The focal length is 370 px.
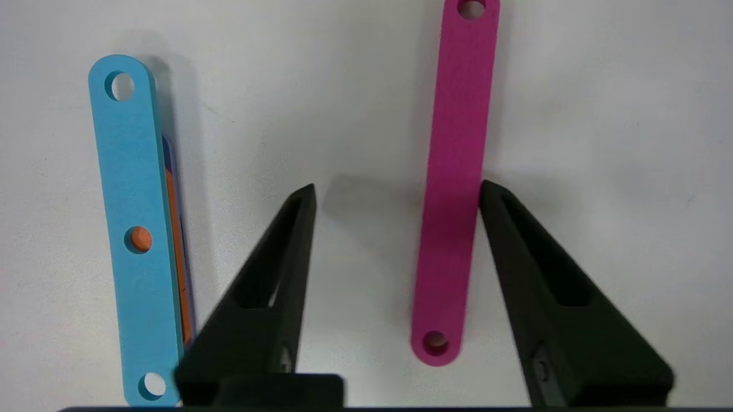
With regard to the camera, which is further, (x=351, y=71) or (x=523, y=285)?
(x=351, y=71)

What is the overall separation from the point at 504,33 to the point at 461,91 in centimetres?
2.5

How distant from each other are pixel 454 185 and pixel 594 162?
5.0 centimetres

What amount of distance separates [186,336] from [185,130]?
2.86 inches

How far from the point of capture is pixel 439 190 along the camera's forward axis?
0.131 metres

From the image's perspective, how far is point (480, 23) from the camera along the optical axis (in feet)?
0.409

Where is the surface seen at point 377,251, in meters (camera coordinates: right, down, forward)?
(0.003, 0.014, 0.133)

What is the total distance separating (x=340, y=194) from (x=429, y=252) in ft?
0.124

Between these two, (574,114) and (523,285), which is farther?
(574,114)

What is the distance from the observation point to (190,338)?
0.133 metres

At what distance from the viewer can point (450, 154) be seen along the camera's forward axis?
0.130 metres

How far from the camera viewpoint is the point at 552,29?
5.01 inches

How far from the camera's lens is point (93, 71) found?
0.387 ft

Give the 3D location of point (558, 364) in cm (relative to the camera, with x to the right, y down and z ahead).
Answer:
(4.0, 3.2, 7.8)

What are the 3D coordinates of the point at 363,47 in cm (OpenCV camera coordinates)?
(-0.2, -5.7, 12.9)

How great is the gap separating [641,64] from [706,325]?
0.313 feet

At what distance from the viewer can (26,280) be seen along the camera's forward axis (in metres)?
0.137

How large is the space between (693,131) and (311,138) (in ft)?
0.437

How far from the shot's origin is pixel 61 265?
13.6 centimetres

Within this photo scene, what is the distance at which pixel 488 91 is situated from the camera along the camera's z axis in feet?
0.417

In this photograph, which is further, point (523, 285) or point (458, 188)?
point (458, 188)
